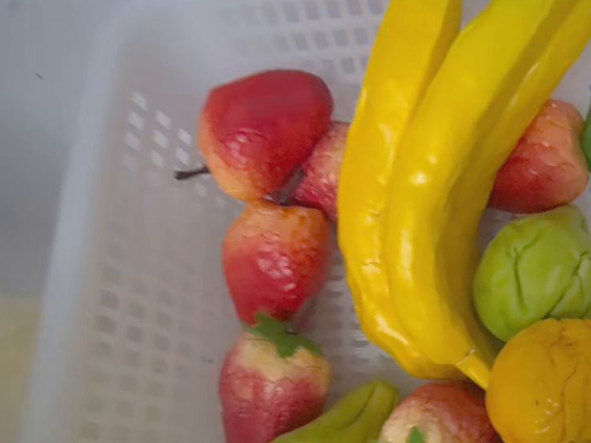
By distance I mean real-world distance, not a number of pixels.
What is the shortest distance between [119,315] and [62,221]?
0.139 ft

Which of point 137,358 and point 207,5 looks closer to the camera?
point 137,358

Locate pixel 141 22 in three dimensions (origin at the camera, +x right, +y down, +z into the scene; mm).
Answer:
(-66, -84, 304)

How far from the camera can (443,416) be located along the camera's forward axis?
8.64 inches

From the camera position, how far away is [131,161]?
0.282 m

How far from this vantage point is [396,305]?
23.8 centimetres

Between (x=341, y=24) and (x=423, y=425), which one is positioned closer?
(x=423, y=425)

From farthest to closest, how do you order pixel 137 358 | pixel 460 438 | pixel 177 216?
pixel 177 216
pixel 137 358
pixel 460 438

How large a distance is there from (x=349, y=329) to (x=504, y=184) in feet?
0.375

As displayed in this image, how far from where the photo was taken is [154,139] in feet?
0.967

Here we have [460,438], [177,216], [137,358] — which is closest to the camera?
[460,438]

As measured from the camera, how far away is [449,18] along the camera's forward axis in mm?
244

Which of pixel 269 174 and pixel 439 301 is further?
pixel 269 174

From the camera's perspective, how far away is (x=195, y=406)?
27.6 centimetres

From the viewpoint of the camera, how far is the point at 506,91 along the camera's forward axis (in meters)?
0.231

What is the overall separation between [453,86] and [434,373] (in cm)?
12.3

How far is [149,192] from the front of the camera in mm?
285

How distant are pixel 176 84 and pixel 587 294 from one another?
0.738 feet

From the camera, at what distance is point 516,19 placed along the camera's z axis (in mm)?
217

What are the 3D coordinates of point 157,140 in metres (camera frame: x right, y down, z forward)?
(-0.061, -0.033, 0.295)

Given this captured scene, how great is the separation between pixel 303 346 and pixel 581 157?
17.1cm

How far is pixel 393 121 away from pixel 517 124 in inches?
2.41

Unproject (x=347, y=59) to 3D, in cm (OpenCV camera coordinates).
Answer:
(3.0, -7.5, 29.4)
